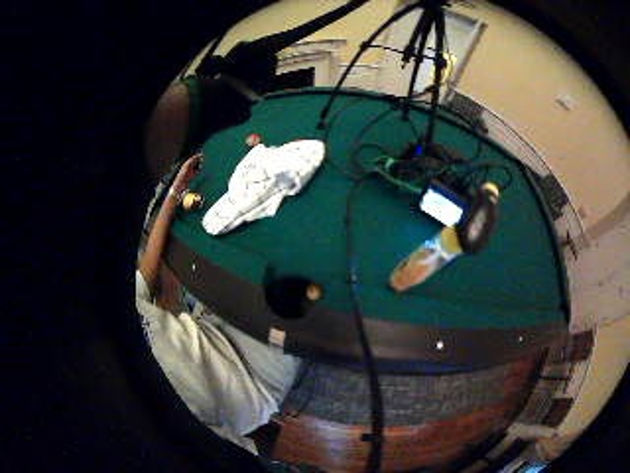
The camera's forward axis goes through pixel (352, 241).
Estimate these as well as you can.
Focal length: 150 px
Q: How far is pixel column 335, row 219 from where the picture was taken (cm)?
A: 35.4 cm
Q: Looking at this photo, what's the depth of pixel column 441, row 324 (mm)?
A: 232 mm
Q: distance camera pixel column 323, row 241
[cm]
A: 33.2 cm
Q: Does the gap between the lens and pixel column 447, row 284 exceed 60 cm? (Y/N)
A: N
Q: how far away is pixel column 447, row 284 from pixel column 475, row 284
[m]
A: 0.088 m
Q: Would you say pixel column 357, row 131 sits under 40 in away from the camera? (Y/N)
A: Y
